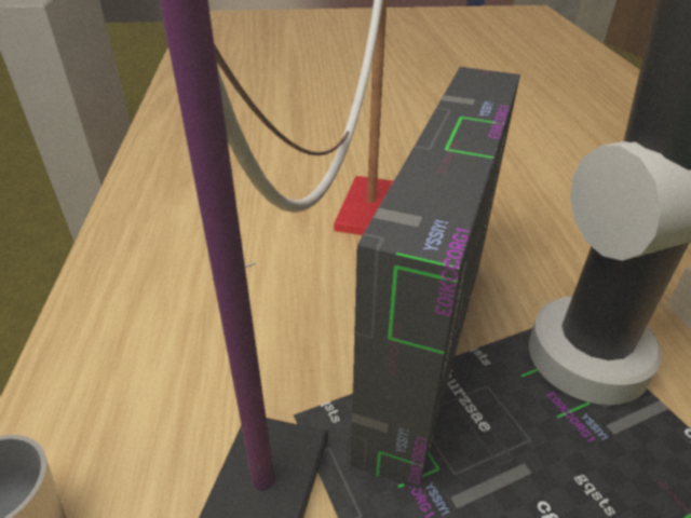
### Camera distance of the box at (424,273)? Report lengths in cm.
28.1 centimetres

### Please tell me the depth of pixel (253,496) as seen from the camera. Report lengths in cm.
38.9 centimetres

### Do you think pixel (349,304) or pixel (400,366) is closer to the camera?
pixel (400,366)

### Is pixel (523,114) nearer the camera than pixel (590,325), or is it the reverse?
pixel (590,325)

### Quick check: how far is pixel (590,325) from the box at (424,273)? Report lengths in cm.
24.1 centimetres

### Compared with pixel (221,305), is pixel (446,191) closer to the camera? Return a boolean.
false

